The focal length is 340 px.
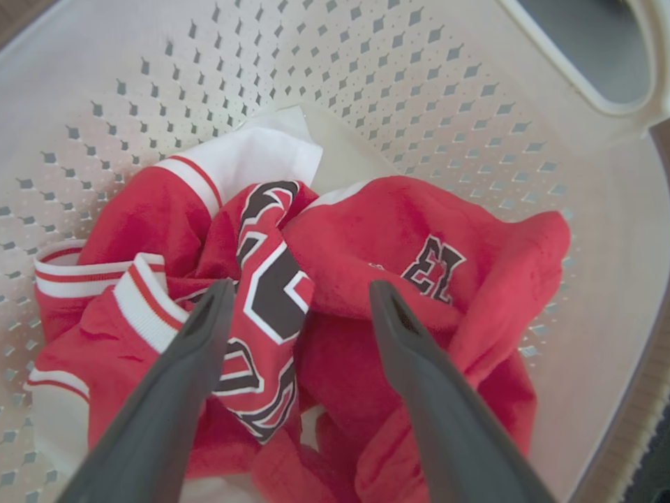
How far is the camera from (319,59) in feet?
0.572

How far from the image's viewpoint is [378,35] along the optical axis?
0.151m

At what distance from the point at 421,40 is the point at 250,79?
9.4 cm

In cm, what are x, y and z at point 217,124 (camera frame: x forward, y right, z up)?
(21.3, -7.5, 8.1)

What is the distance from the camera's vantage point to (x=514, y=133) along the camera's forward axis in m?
0.160

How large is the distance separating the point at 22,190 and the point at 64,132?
3.0 centimetres

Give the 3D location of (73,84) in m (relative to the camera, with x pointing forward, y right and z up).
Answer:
(0.112, -0.093, 0.060)

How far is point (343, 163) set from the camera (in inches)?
8.60

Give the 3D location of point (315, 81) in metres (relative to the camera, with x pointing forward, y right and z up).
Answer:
(0.189, -0.011, 0.095)

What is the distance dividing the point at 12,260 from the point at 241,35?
15.0 centimetres

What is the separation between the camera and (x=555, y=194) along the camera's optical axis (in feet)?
0.554

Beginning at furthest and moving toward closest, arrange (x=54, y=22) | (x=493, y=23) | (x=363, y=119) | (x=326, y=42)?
(x=363, y=119)
(x=326, y=42)
(x=493, y=23)
(x=54, y=22)

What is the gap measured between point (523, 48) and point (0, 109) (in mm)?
184

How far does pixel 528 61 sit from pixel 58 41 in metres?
0.166

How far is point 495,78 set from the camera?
147 millimetres

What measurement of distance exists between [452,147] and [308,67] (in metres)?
0.088

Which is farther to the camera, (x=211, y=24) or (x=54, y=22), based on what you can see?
(x=211, y=24)

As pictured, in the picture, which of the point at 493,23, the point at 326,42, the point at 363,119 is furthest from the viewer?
the point at 363,119

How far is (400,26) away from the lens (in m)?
0.145

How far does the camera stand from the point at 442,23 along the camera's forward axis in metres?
0.139

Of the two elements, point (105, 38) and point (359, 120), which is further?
point (359, 120)

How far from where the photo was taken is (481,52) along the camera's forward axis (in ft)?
0.464

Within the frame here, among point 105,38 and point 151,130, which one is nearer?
point 105,38
